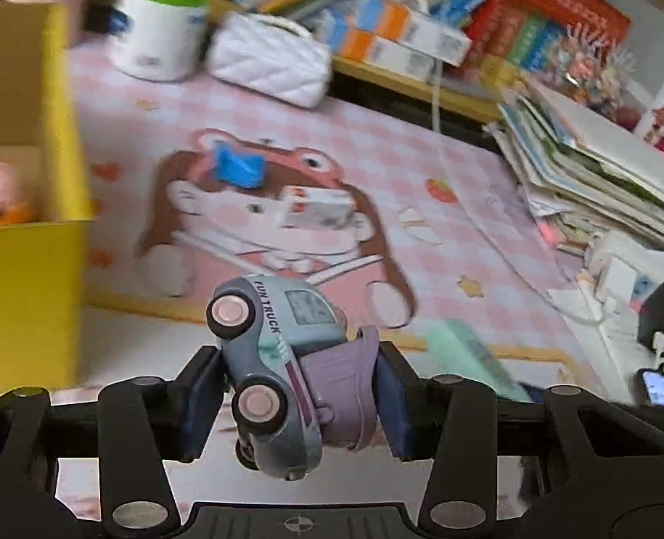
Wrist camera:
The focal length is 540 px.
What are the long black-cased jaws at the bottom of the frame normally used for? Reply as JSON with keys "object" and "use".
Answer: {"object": "gripper jaws", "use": "grasping and holding objects"}
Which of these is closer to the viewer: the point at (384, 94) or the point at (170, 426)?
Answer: the point at (170, 426)
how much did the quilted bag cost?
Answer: can't tell from the photo
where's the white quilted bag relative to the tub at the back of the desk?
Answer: next to it, on the right
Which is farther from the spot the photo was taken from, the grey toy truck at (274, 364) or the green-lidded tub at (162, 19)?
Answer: the green-lidded tub
